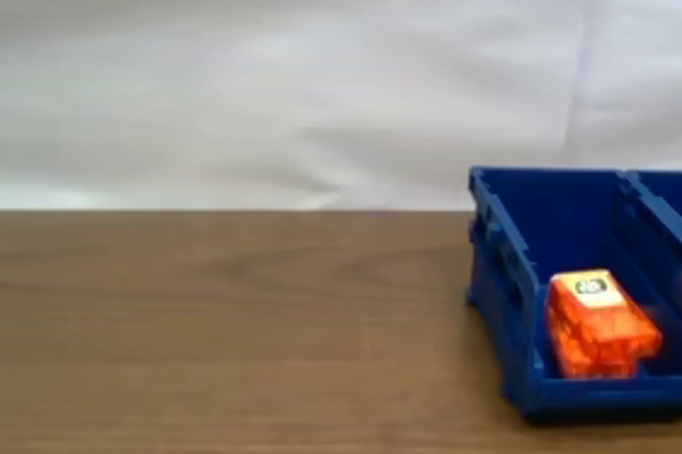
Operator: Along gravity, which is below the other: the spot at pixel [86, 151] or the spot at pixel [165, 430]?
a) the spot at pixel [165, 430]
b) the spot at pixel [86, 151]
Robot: a
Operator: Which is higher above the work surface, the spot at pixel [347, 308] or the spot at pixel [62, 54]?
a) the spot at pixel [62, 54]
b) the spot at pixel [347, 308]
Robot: a
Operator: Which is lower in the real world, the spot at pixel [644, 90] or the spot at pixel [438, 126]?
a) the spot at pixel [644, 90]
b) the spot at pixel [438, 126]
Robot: b
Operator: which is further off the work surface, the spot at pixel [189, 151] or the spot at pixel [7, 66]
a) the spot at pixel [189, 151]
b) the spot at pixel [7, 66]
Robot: b
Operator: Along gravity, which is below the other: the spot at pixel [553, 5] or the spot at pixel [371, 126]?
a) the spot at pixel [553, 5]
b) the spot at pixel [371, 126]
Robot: b
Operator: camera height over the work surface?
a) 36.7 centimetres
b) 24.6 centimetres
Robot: b
